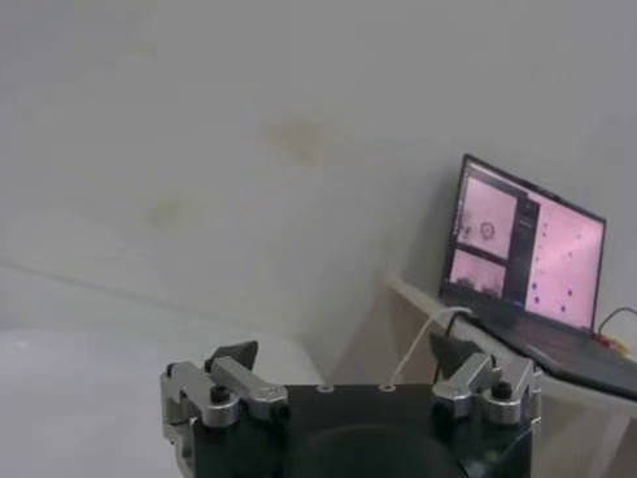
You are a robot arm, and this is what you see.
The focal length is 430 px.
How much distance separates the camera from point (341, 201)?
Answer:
Point (341, 201) sits 742 mm from the camera.
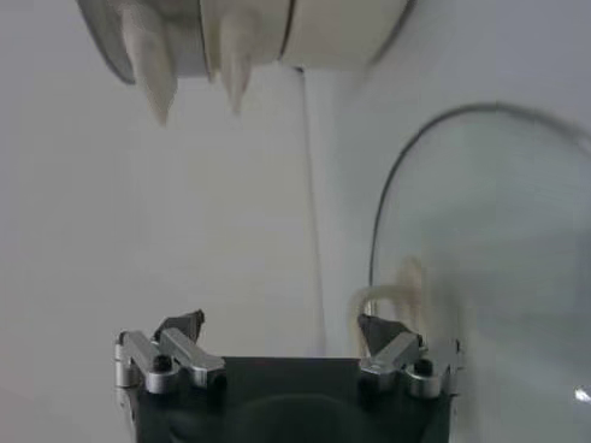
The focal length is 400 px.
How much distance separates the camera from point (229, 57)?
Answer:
Point (229, 57) sits 257 mm from the camera.
